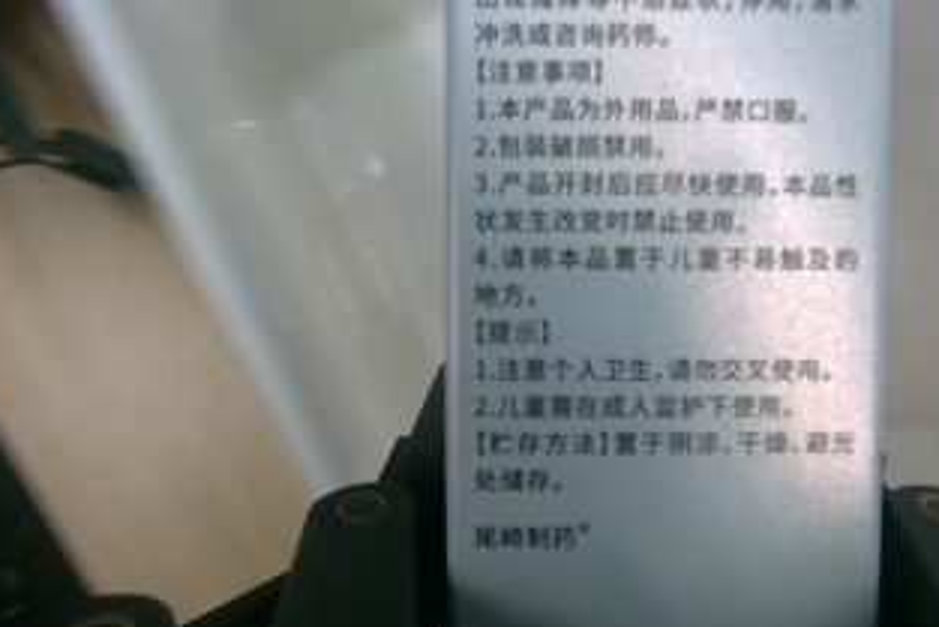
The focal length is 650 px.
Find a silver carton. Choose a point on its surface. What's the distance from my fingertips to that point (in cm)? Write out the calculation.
Where the fingertips would meet: at (605, 397), depth ≈ 11.2 cm
Silver carton: at (661, 361), depth ≈ 6.4 cm
Forward = object depth - fingertip depth = 6.4 - 11.2 = -4.8 cm
Right of the fingertips ≈ 0.2 cm
Down from the fingertips ≈ -0.6 cm
Total distance = √(forward² + right² + down²) = √((-4.8)² + 0.2² + (-0.6)²) = 4.8 cm
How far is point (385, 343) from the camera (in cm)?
26.1
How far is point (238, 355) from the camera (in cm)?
26.0
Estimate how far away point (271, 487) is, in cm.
25.9
